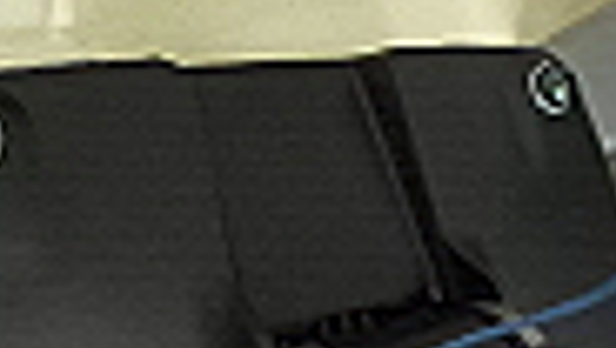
Measured from the camera, pixel (605, 23) sits behind pixel (351, 317) by 15.5 in.
Measured from the camera, pixel (43, 16) sits behind pixel (257, 257) by 9.7 in.
From the camera's viewpoint, the farther of pixel (585, 137) and pixel (445, 250) is pixel (585, 137).
The depth of pixel (358, 76) is 23.4 in.
Pixel (445, 250) and pixel (257, 257) are 6.5 in apart.
